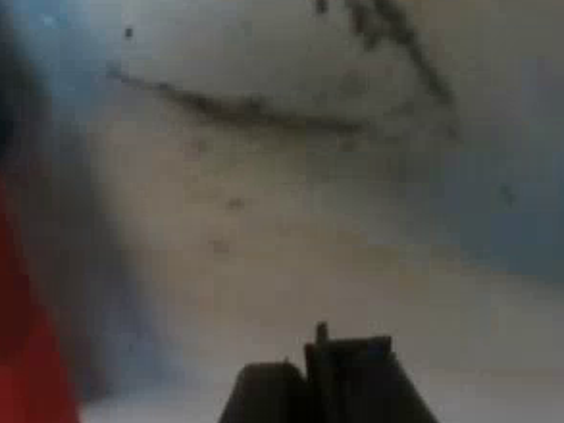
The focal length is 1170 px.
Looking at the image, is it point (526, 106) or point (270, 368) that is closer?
point (270, 368)

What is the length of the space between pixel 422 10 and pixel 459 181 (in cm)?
2.6

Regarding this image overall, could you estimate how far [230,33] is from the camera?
0.524 ft

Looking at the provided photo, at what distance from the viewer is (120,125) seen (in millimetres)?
166

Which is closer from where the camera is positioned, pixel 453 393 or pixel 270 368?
pixel 270 368

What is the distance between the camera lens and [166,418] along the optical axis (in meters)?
0.185

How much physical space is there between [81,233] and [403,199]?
0.155 feet

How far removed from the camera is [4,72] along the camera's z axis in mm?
163

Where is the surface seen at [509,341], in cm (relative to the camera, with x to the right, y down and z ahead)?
(3.4, 2.0, 17.7)

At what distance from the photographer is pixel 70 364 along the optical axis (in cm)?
18.2

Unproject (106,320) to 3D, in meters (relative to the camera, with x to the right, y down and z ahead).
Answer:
(-0.027, 0.017, 0.178)

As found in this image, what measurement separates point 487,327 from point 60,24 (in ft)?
0.251

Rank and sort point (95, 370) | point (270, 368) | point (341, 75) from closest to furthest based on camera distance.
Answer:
point (270, 368) → point (341, 75) → point (95, 370)

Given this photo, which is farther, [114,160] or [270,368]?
[114,160]

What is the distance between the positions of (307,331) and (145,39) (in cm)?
5.1

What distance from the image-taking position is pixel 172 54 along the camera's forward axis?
0.161 m

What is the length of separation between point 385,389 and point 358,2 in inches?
2.84

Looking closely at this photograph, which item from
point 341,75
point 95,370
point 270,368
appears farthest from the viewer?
point 95,370

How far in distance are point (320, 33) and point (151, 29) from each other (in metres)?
0.023

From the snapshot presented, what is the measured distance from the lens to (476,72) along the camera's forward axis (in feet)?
0.527

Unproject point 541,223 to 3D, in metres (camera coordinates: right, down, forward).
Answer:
(0.038, 0.002, 0.169)

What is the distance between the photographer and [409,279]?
0.569ft

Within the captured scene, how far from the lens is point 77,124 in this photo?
16.6cm
